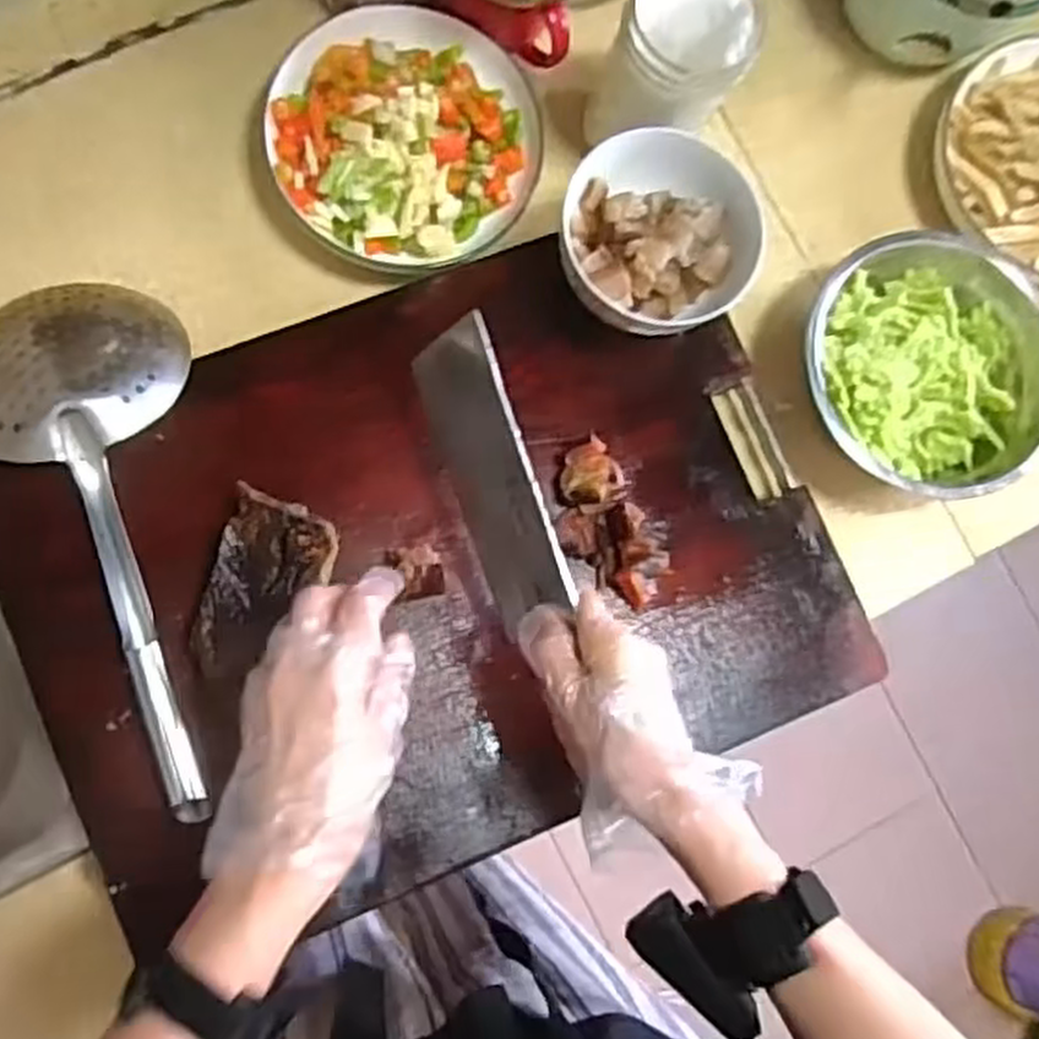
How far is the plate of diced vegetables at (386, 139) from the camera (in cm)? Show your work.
Edges: (262, 139), (542, 139)
Physical size: about 18.3 cm
Apparent size = 542 - 262 = 280 px
Focal length: about 910 px
Depth = focal length * physical size / apparent size = 910 * 18.3 / 280 = 59.5 cm
